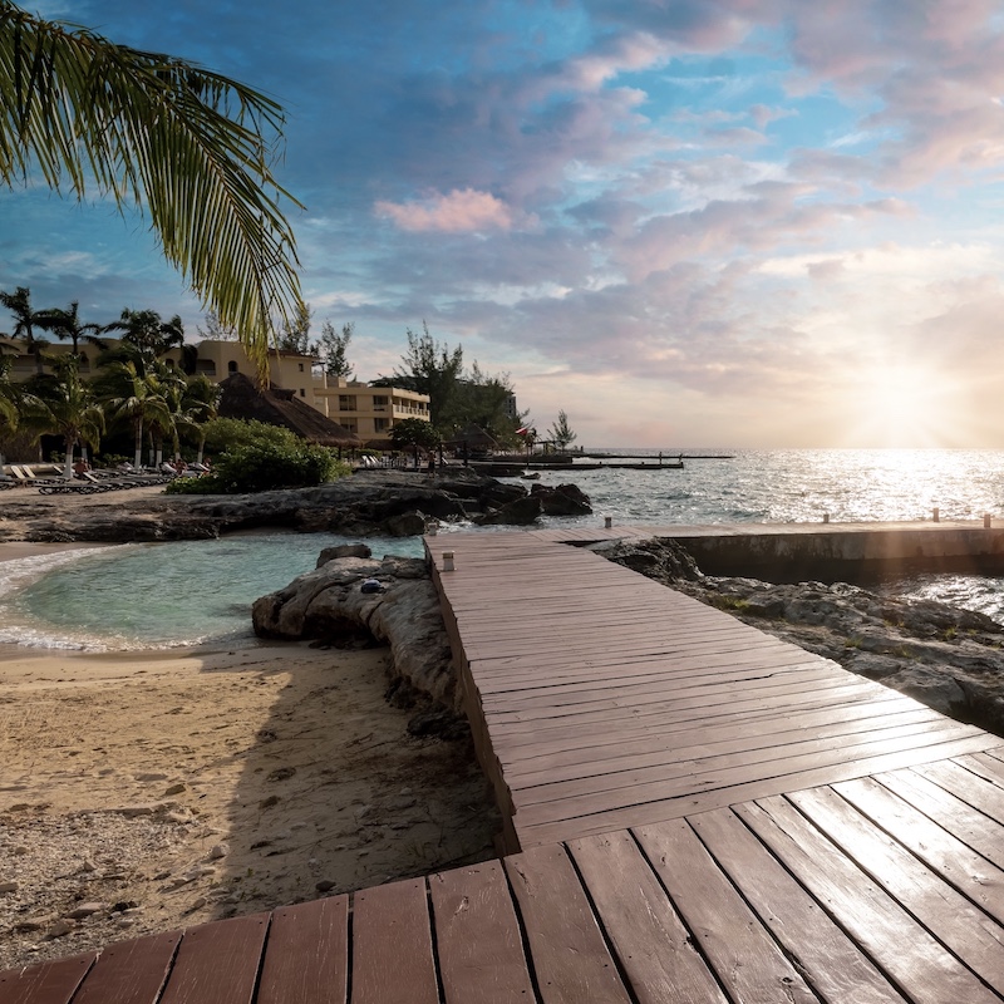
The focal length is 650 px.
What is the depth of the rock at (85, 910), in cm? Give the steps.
Edges: (67, 917), (104, 903)
True span ~ 17.2 cm
Span in pixels = sqrt((104 - 67)**2 + (917 - 903)**2) = 40 px
Distance from the camera = focal length * true span / span in pixels = 650 * 17.2 / 40 = 279.5 cm
